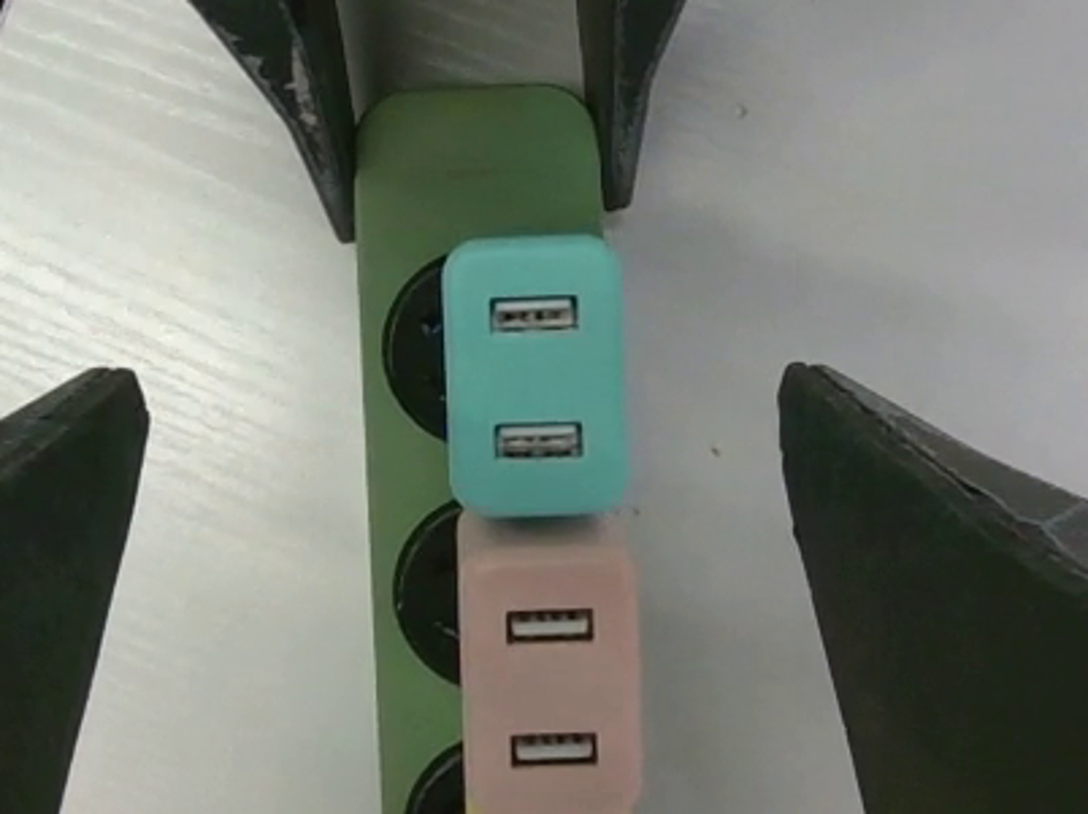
What's the depth of the teal plug near column 531, row 290 in this frame? Answer: roughly 16.6cm
What's the depth of the pink USB plug near column 545, row 582 in this frame? Answer: roughly 16.6cm
real length of the teal plug near column 531, row 290? Answer: roughly 4.0cm
Before I do anything, I need to know how wide the teal plug near column 531, row 290 is. Answer: roughly 2.5cm
